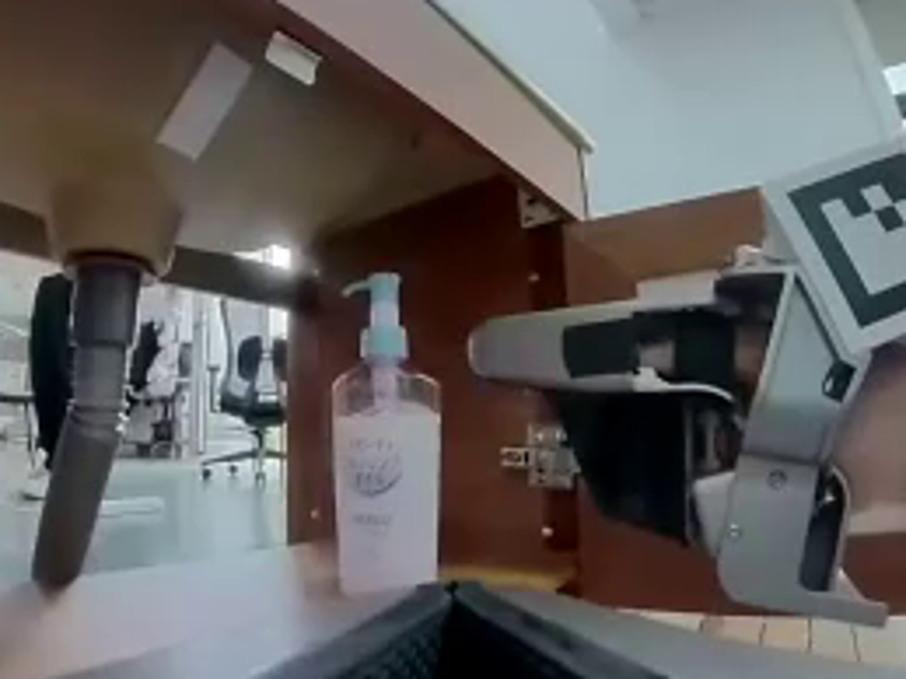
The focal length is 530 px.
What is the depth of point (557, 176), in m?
0.379
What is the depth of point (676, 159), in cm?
234.6
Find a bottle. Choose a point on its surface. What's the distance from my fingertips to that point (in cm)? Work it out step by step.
Where the fingertips would meet: pixel (476, 568), depth: about 11.0 cm
Bottle: pixel (386, 477), depth: about 28.7 cm
Forward = object depth - fingertip depth = 28.7 - 11.0 = 17.7 cm
Right of the fingertips: about -3.8 cm
Down from the fingertips: about 3.2 cm
Total distance = sqrt(forward^2 + right^2 + down^2) = sqrt(17.7^2 + (-3.8)^2 + 3.2^2) = 18.4 cm
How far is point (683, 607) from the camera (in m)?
0.323
